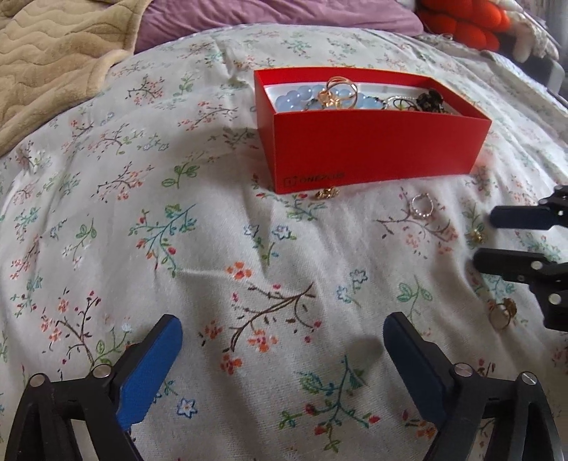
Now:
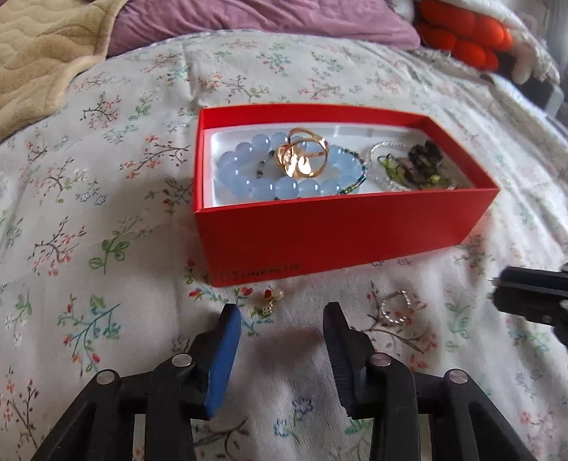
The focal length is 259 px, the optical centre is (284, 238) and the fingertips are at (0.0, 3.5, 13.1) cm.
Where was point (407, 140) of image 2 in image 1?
[415, 95]
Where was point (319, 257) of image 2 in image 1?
[360, 164]
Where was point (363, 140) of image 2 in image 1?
[380, 95]
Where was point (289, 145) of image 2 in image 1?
[328, 90]
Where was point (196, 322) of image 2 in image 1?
[264, 213]
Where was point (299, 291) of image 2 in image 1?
[346, 191]
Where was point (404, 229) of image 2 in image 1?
[421, 146]
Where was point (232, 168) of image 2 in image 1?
[287, 105]
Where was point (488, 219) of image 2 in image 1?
[490, 156]
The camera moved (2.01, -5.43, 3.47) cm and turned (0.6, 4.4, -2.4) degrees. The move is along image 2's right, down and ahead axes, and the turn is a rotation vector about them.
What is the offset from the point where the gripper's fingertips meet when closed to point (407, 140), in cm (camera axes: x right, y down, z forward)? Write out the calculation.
Match in image 1: (415, 95)
Lens distortion: too large to triangulate
Depth ~ 17.3 cm
Right of the camera ~ 9.4 cm
Down from the camera ~ -7.5 cm
From the fingertips = (right, down, depth) - fingertips = (9.4, -7.5, 17.3) - (0.0, 3.5, 13.1) = (9.4, -11.0, 4.2) cm
Would closing now pinch that exact spot? no
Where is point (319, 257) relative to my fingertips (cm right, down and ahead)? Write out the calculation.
Match in image 1: (360, 164)
Lens distortion: small
With the camera's turn undone = (360, 164) rotated by (-0.6, -4.4, 2.4) degrees = (342, 171)
Parallax in y = 171 - 257 = -86 px
Pixels from centre = 171 - 238 = -67 px
Depth = (focal length * move down - pixels from centre * move ahead) / parallax = (259 * (-5.43) - (-67) * 3.47) / (-86) = (-1406.37 - (-232.49)) / (-86) = -1173.88 / (-86) = 13.6 cm
Right of the camera = (x - centre x) * depth / focal length = (319 - 284) * 13.6 / 259 = 1.8 cm
Down from the camera = (y - centre y) * depth / focal length = (257 - 238) * 13.6 / 259 = 1.0 cm
From the fingertips = (right, down, depth) - fingertips = (1.8, 1.0, 13.6) - (0.0, 3.5, 13.1) = (1.8, -2.5, 0.5) cm
Would closing now pinch that exact spot? no
